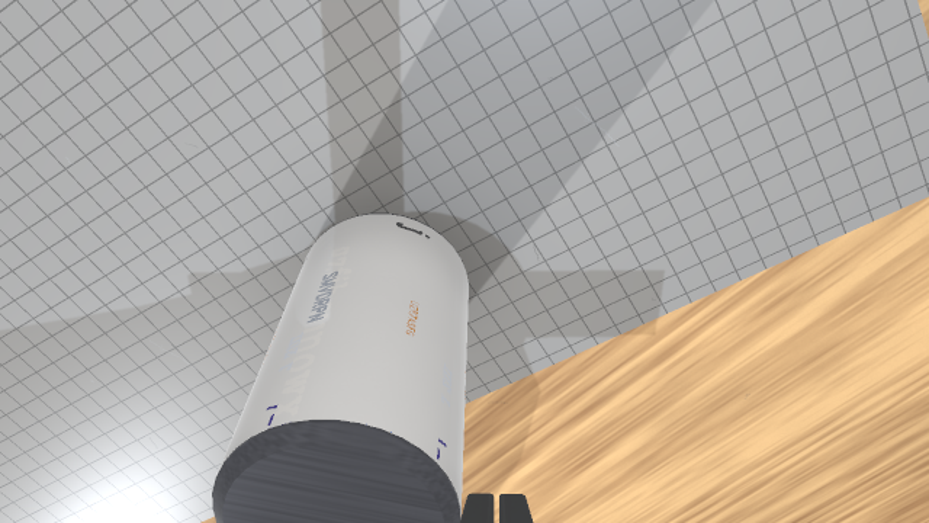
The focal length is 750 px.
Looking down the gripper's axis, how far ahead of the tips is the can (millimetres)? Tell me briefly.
About 46 mm.

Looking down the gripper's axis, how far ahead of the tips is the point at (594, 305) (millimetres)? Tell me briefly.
About 152 mm.

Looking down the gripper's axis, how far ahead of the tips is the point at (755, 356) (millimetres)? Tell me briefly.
About 156 mm.

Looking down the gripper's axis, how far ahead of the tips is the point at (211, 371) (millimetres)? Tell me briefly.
About 151 mm.

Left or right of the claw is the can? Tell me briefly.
Going by the photo, left.

